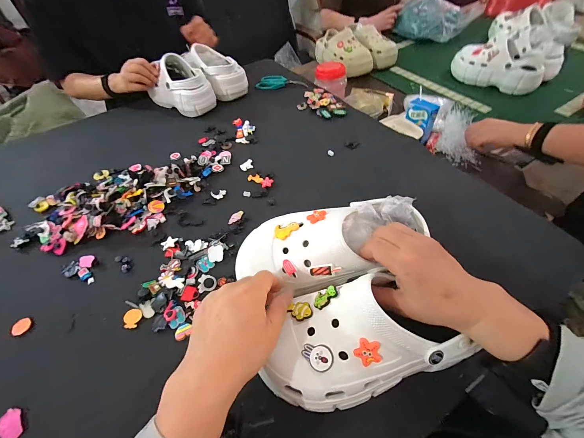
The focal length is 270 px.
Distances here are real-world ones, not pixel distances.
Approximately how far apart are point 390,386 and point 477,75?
1.079m

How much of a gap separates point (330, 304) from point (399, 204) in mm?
149

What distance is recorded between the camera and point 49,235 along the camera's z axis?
468 mm

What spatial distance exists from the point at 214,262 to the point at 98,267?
0.188 meters

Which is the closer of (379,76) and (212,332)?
(212,332)

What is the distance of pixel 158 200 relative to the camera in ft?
1.697

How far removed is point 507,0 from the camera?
137.6 cm

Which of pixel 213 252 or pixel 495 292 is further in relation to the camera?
pixel 213 252

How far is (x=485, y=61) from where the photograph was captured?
90.7 centimetres

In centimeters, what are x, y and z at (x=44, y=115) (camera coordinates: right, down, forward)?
(-98.1, -41.1, 108.6)

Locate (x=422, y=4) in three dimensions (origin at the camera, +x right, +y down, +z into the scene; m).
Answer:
(0.565, -0.932, 1.179)

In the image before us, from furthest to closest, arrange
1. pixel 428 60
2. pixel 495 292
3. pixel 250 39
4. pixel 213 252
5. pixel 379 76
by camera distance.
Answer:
1. pixel 250 39
2. pixel 428 60
3. pixel 379 76
4. pixel 213 252
5. pixel 495 292

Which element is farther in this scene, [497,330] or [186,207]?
[186,207]

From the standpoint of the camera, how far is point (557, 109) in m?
0.826

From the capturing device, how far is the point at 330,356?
26.5 cm

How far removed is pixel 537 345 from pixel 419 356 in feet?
0.313

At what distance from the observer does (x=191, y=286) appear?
40.6 cm

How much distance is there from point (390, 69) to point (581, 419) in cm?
112.4

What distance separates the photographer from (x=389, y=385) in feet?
0.903

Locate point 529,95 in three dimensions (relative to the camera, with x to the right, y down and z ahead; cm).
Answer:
(75.8, -39.4, 87.0)

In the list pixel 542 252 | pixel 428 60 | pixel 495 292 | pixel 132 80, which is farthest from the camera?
pixel 428 60

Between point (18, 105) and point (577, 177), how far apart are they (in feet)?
6.264

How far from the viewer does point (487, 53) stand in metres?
0.900
